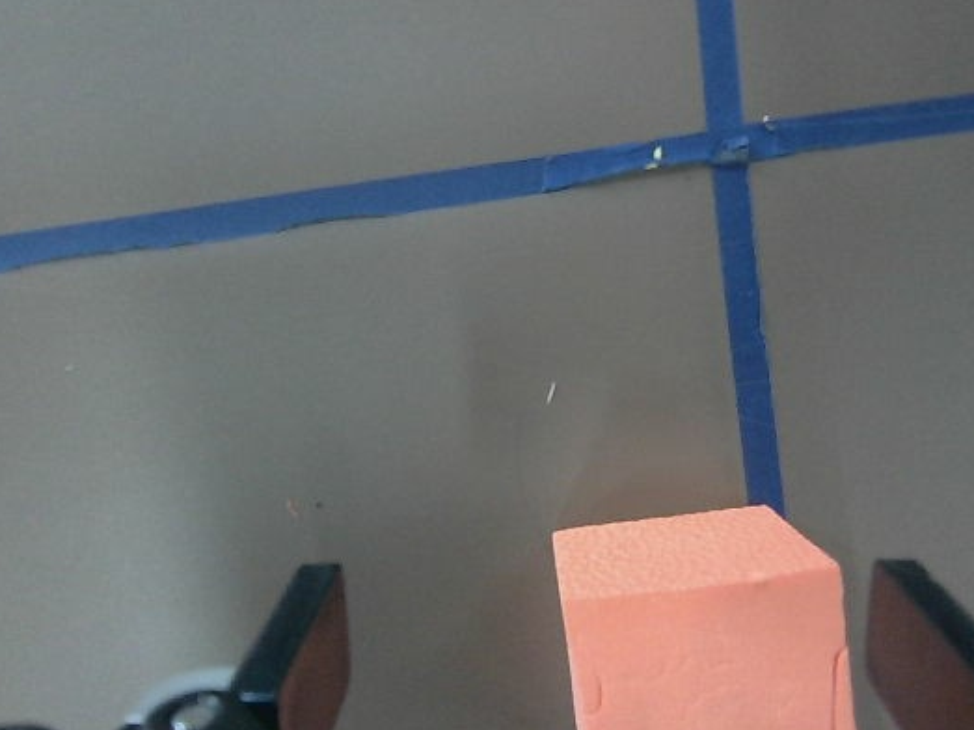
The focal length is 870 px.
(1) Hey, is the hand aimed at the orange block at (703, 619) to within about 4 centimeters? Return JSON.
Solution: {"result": true}
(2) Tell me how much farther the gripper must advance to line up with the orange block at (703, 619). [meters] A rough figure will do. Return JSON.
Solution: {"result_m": 0.02}
